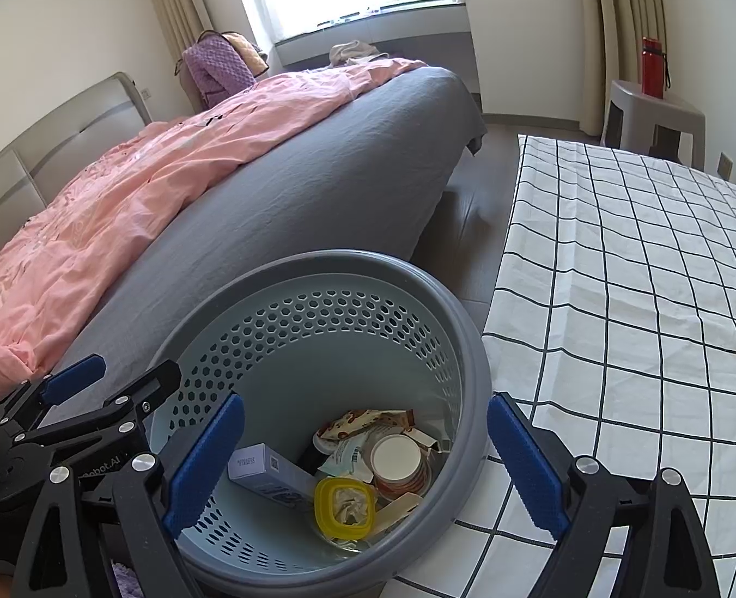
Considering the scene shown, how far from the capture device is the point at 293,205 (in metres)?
0.394

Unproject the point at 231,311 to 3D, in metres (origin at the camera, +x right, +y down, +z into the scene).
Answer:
(-0.127, 0.011, 0.294)

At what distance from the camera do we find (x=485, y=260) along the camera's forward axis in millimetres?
957

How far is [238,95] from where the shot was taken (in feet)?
3.334

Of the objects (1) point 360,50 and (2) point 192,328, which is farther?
(1) point 360,50

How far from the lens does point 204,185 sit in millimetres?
417

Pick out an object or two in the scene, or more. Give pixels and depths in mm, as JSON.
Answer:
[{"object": "black-and-white checked cloth", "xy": [639, 294], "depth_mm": 200}]

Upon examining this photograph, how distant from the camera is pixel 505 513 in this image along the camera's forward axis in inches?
5.20

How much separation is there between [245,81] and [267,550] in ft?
6.278

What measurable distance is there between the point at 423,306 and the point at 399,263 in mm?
38

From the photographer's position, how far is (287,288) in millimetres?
303

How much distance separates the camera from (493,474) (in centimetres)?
14.9

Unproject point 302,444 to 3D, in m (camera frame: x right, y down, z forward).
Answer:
(-0.087, 0.191, 0.407)

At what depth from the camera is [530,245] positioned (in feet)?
0.829

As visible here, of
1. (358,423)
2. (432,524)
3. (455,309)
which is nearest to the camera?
(432,524)

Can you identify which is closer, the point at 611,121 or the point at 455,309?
the point at 455,309

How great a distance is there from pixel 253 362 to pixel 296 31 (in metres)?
2.803

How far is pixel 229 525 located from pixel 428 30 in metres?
2.310
